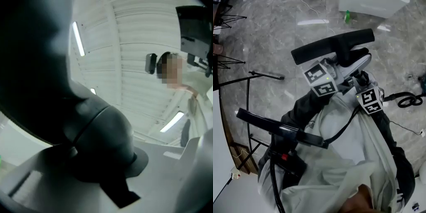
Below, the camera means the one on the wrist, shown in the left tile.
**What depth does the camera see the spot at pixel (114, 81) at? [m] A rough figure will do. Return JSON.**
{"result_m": 2.0}

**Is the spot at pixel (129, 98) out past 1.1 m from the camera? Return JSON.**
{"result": true}

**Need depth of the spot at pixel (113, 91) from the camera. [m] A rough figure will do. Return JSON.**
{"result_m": 2.3}

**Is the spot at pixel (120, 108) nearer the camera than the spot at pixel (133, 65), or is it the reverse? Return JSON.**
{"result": "spot at pixel (133, 65)"}

